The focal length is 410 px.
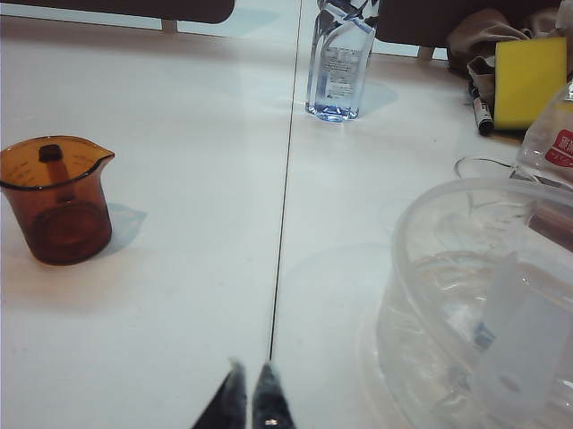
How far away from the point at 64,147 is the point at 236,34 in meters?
0.471

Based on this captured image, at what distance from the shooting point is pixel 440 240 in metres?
0.296

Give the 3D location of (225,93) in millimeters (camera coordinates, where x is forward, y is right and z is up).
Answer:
(481, -78, 142)

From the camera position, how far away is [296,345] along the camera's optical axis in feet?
0.745

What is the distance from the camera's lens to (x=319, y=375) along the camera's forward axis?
21.4 cm

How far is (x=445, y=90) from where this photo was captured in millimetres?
551

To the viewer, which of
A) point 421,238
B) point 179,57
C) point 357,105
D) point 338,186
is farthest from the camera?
point 179,57

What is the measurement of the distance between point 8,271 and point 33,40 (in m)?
0.451

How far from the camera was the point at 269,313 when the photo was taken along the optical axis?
0.243 metres

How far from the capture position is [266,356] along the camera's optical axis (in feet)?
0.724

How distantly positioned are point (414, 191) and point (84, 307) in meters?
0.267

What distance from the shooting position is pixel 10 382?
0.648ft

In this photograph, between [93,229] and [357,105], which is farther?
[357,105]

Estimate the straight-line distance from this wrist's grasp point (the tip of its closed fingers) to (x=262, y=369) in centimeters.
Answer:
12.7

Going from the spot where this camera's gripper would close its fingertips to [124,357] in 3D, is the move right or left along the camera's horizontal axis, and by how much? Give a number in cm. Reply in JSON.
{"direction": "left", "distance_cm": 7.8}

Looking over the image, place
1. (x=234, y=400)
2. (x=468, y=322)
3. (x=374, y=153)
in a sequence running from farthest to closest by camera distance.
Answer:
(x=374, y=153) → (x=468, y=322) → (x=234, y=400)

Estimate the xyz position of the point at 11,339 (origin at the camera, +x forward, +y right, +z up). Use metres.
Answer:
(0.215, -0.148, -0.067)

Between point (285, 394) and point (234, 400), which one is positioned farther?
point (285, 394)

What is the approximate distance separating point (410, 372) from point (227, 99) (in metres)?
0.360

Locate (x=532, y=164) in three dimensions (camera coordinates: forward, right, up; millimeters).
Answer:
(363, 213, 43)

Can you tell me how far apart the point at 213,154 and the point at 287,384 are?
0.756 ft

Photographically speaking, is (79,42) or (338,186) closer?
(338,186)

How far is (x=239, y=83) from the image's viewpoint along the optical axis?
20.04 inches

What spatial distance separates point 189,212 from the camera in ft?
1.010

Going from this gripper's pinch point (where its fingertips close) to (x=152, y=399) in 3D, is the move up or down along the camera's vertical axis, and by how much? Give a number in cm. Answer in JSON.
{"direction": "down", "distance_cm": 5.3}

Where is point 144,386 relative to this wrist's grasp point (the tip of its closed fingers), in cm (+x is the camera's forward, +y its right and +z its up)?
(10.6, -6.4, -4.9)

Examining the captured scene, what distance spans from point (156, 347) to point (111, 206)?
0.131 metres
